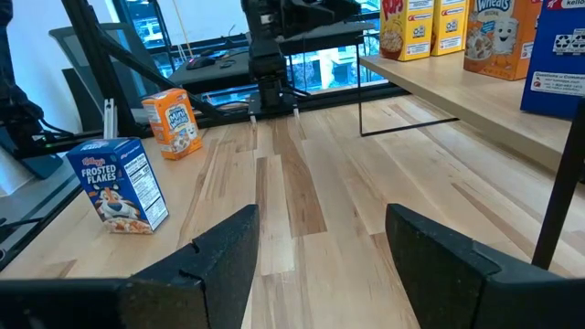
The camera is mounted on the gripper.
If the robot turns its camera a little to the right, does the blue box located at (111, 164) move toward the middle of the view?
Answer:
no
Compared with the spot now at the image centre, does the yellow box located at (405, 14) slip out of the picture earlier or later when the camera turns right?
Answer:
later
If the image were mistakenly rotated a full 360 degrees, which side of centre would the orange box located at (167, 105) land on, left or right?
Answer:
left
